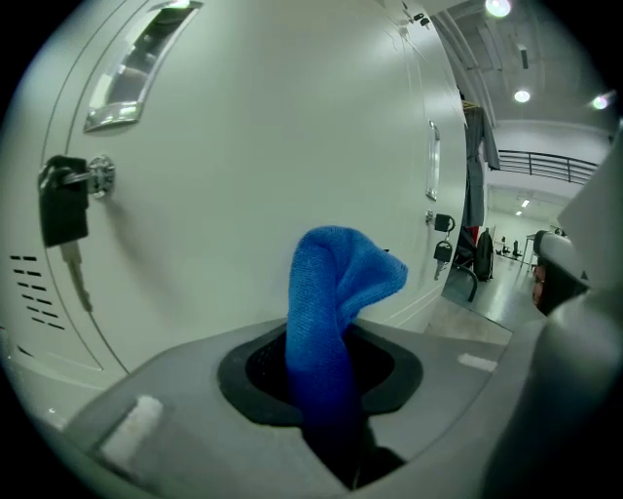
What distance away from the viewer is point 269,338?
7.2cm

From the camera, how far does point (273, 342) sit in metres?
0.070

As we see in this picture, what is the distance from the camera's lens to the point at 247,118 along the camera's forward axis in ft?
0.180

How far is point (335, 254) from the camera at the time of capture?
0.288 feet

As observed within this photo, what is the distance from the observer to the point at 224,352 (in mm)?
59

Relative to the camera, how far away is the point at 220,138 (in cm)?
5.2

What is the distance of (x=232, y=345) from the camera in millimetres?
64

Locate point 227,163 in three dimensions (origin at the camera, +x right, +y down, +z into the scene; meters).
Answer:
(-0.040, -0.040, 0.057)

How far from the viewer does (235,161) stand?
0.193 feet
